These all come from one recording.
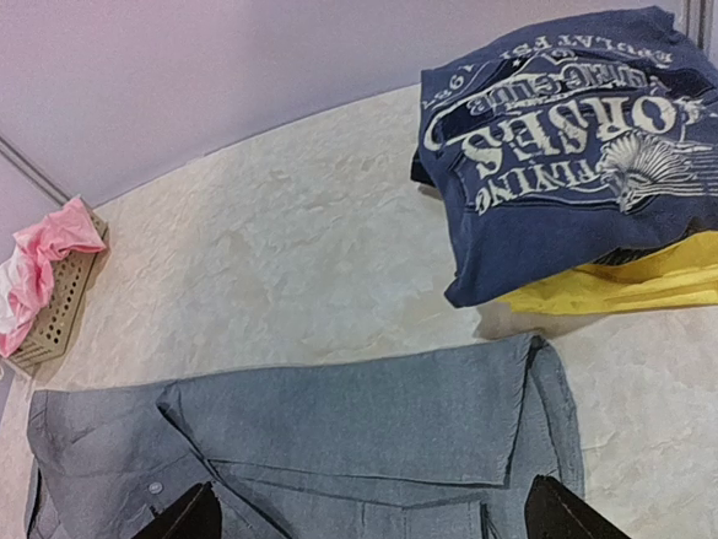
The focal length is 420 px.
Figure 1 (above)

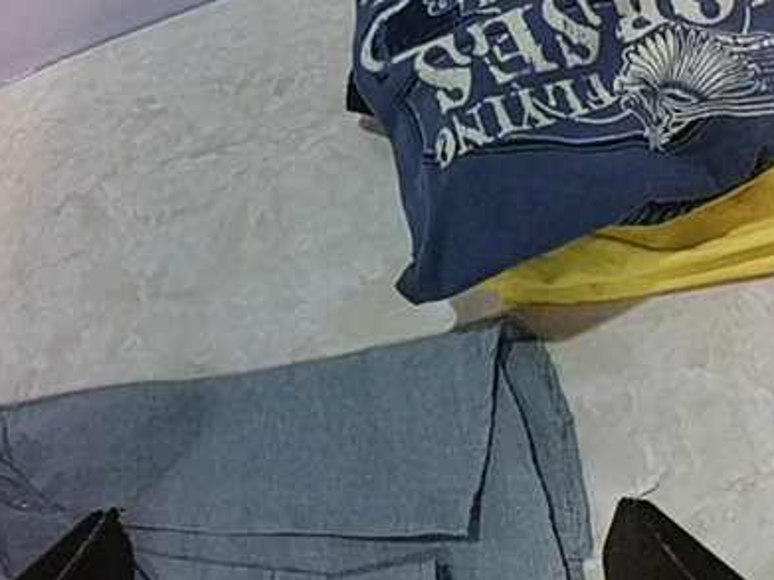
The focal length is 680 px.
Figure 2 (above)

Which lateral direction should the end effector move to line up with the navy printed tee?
right

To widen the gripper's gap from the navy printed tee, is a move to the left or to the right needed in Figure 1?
left

